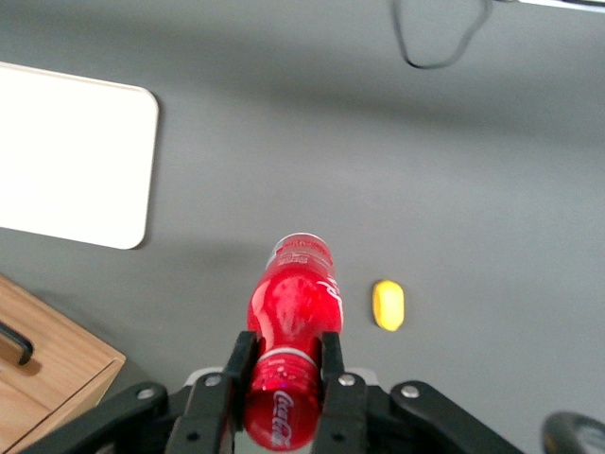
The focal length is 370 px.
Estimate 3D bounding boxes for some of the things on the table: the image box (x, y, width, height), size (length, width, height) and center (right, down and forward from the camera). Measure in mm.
1. yellow oval object: [372, 280, 33, 51], [77, 45, 43], [139, 126, 597] mm

